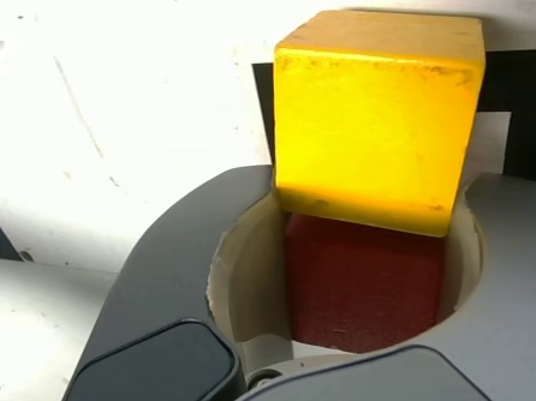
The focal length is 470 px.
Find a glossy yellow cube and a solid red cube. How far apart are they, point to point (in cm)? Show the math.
Glossy yellow cube: pixel (371, 143), depth ≈ 9.8 cm
Solid red cube: pixel (364, 281), depth ≈ 11.4 cm
Gap across the image ≈ 3.1 cm
Depth gap = 11.4 - 9.8 = 1.6 cm
Distance = √(gap across the image² + depth gap²) = √(3.1² + 1.6²) = 3.5 cm
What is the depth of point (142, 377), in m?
0.067
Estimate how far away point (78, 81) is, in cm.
17.9
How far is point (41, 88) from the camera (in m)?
0.187
